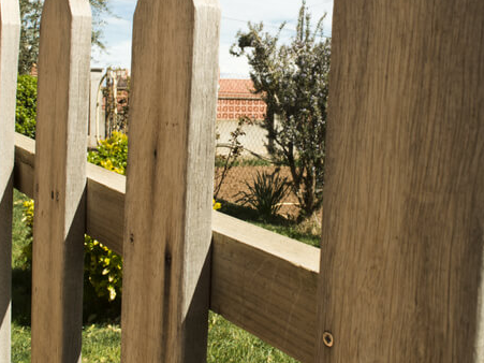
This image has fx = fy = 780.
The breadth of the yellow flowering bush at x=93, y=249 is about 112cm.
The camera sees the yellow flowering bush at x=93, y=249 at a depth of 471cm.
